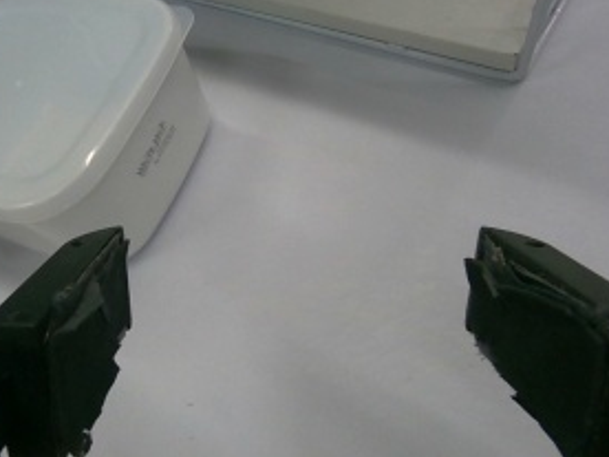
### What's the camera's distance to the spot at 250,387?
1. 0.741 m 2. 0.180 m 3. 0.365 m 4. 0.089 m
2

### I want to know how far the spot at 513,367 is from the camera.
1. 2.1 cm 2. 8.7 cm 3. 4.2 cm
2

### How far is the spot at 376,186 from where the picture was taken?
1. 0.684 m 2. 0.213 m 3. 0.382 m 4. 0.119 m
2

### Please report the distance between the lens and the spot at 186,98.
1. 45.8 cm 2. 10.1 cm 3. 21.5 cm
3

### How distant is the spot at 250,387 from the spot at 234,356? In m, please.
0.014 m

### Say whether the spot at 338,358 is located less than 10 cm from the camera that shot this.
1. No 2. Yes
1

